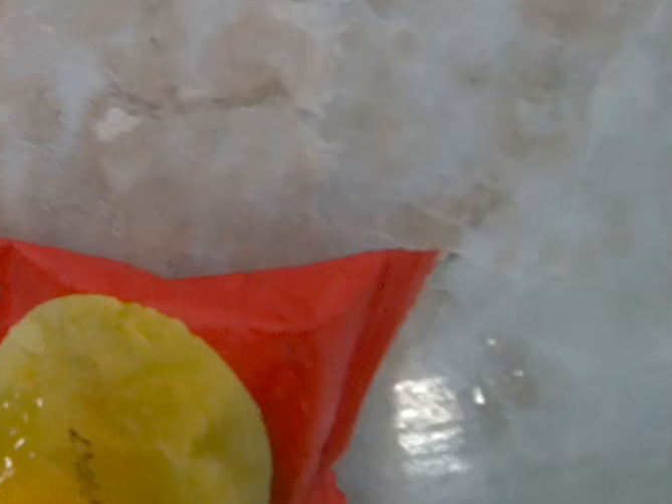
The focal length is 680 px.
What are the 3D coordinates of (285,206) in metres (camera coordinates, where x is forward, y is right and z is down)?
(0.125, -0.009, -0.008)

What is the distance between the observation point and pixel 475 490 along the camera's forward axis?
5.46 inches

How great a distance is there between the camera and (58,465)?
0.10m

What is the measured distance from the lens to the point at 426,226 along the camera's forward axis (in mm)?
130

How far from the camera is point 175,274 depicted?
12.3 centimetres

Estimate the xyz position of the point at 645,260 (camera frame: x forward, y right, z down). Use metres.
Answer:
(0.138, 0.046, 0.001)

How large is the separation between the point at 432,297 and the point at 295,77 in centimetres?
4.3

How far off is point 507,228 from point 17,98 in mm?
88

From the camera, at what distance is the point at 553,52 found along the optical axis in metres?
0.13

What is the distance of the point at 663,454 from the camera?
143 millimetres

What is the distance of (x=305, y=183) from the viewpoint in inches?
4.93

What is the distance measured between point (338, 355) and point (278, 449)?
1.6cm

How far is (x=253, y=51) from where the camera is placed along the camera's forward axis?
120 mm

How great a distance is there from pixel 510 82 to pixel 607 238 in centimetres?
2.9

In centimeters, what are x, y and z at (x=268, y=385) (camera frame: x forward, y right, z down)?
(10.7, -1.1, 1.9)

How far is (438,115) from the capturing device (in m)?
0.13
